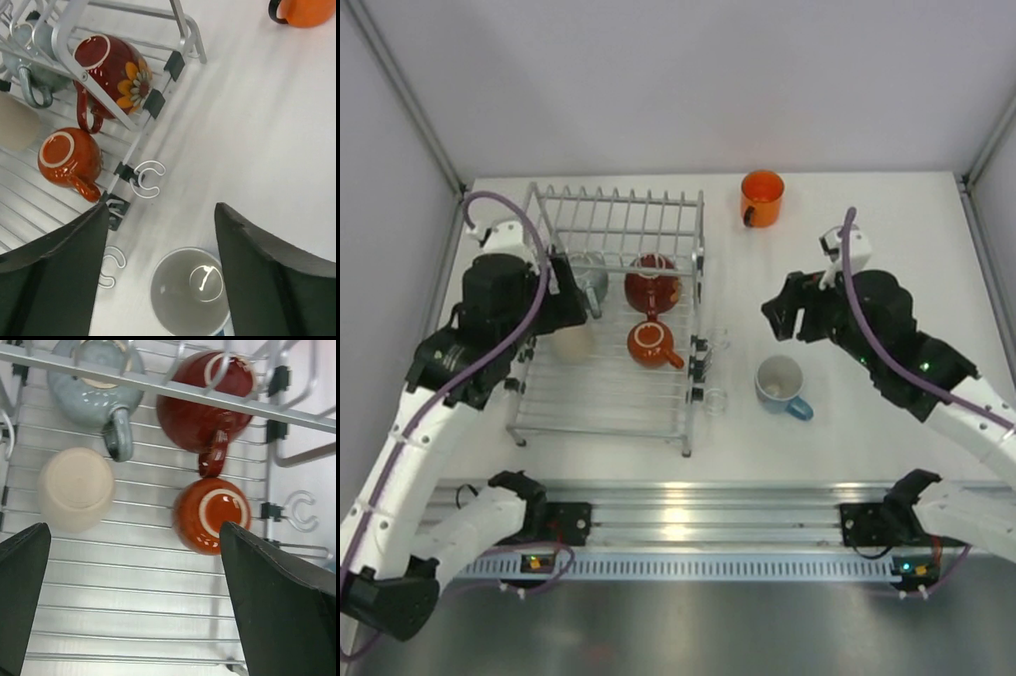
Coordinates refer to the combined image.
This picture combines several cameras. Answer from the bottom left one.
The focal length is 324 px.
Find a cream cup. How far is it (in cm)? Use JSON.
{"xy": [76, 489], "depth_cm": 24.5}
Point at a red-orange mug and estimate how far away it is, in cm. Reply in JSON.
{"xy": [214, 513], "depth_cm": 31.5}
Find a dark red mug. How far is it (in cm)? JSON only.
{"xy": [193, 423], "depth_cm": 33.3}
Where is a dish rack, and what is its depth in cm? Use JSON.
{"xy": [148, 381], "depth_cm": 20.9}
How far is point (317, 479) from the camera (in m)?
0.46
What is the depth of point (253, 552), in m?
0.10
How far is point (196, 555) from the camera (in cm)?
41.1
